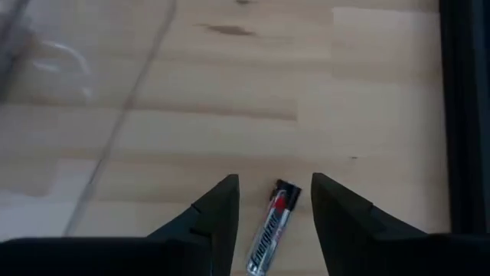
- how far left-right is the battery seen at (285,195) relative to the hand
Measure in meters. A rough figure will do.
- 0.01m to the right
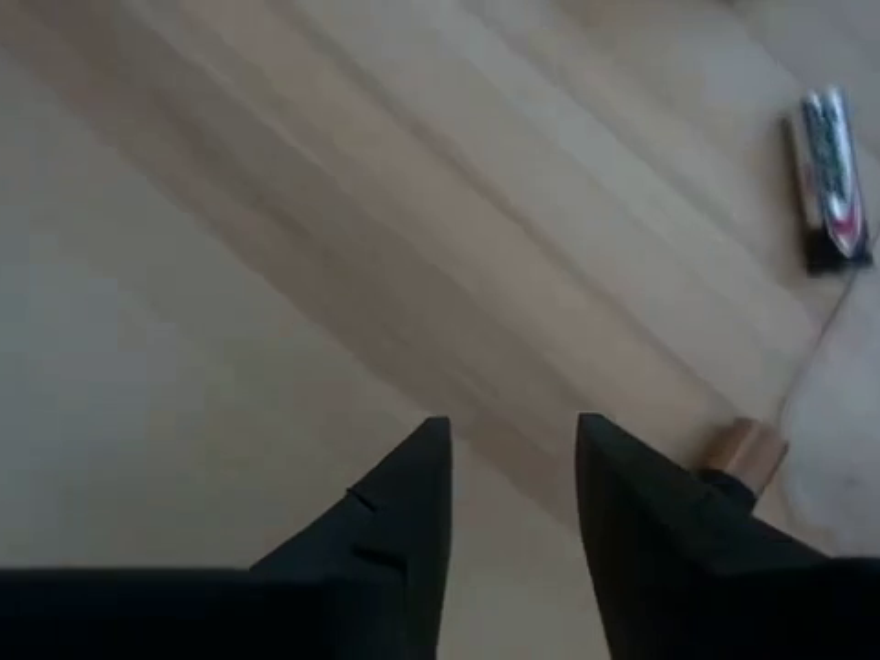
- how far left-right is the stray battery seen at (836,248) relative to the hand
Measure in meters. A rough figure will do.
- 0.10m to the right
